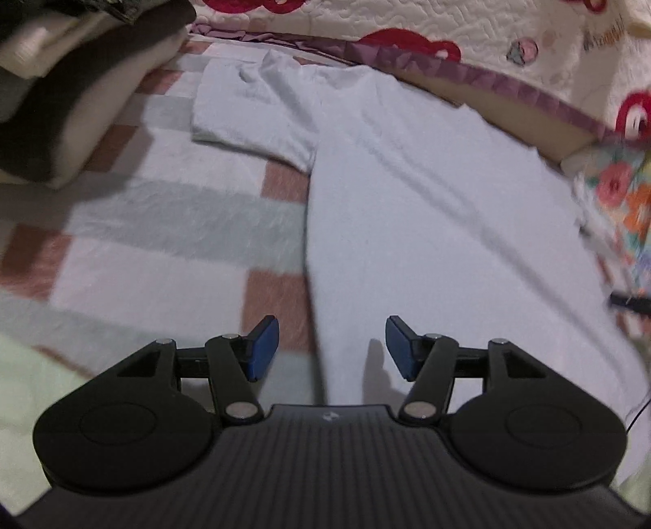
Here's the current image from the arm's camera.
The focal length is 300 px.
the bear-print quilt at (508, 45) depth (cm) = 40
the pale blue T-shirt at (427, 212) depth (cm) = 29
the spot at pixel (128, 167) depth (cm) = 21
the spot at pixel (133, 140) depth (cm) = 23
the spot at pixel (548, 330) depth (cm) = 26
